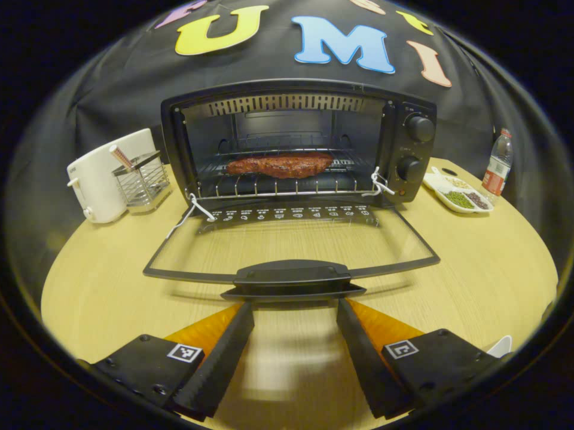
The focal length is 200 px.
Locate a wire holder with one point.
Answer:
(142,182)

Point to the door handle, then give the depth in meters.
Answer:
[292,278], 0.137 meters

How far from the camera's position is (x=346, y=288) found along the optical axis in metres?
0.138

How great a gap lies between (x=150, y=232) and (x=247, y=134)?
0.332 metres

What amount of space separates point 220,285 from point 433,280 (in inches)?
9.58

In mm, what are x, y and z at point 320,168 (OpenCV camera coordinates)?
(42, -67, 229)

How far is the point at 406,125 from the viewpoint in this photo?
0.183m

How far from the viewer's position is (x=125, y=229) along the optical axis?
278 mm

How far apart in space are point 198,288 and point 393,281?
0.213 meters

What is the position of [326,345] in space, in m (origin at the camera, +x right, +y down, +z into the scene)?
(0.033, 0.124, 0.122)

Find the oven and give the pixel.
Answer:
(298, 143)

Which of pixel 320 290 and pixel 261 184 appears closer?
pixel 320 290

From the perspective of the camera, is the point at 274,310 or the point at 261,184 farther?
the point at 261,184

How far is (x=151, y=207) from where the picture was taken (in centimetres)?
32.2

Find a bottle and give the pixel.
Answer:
[497,164]

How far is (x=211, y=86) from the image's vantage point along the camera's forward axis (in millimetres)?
156

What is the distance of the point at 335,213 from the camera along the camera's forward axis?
0.875 ft

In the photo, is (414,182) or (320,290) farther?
(414,182)

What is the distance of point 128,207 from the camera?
12.18 inches

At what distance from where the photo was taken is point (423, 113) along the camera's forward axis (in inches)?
6.57

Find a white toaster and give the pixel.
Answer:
(98,176)

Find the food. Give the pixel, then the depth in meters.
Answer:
[280,164], 0.223 meters

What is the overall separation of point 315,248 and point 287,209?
0.082 metres
